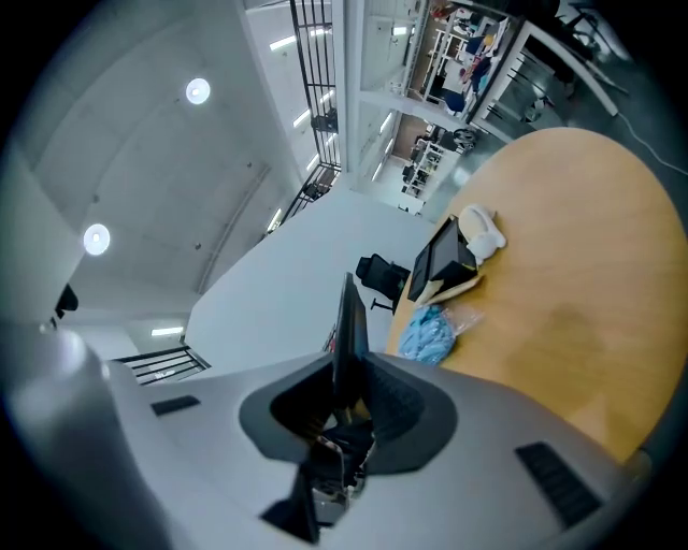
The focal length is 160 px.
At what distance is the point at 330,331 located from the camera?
1528 millimetres
